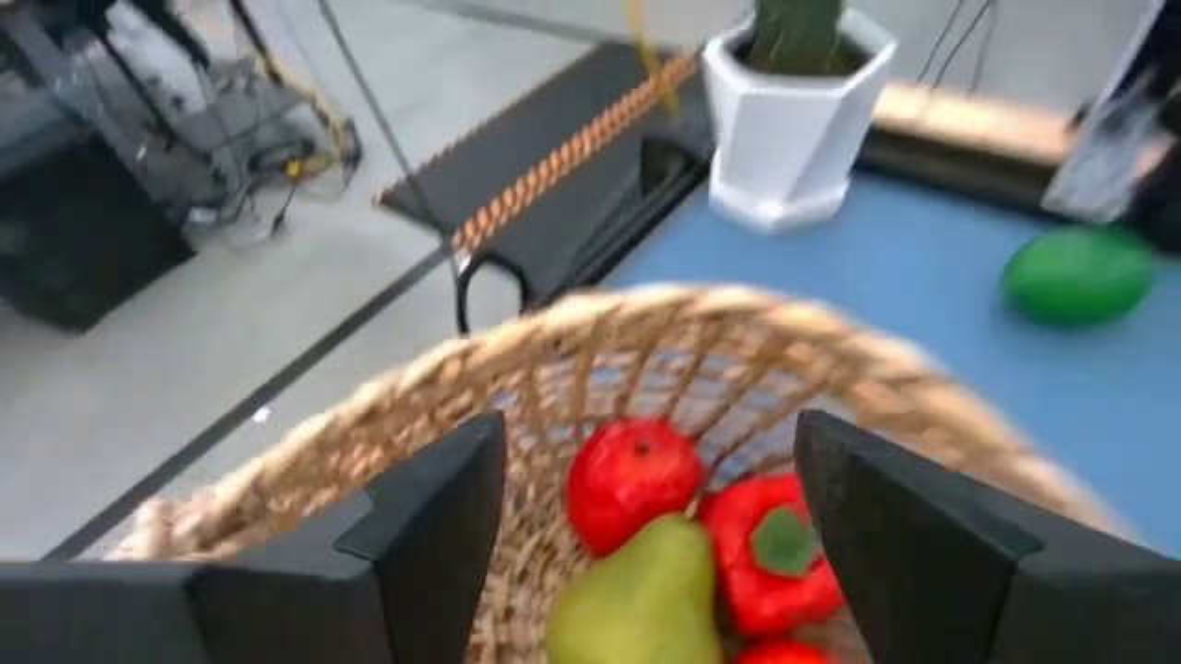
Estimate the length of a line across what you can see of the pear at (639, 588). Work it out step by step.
Real span ≈ 6.7 cm
Opposite edges: (565, 588), (715, 588)
Apparent span = 715 - 565 = 150 px
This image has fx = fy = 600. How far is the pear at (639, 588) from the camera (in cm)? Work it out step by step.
Depth = focal length * real span / apparent span = 600 * 6.7 / 150 = 26.8 cm
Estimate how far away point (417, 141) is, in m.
2.446
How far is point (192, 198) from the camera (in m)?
2.334
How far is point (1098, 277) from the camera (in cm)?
39.8
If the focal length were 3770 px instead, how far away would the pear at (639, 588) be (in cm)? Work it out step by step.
Depth = focal length * real span / apparent span = 3770 * 6.7 / 150 = 168.4 cm
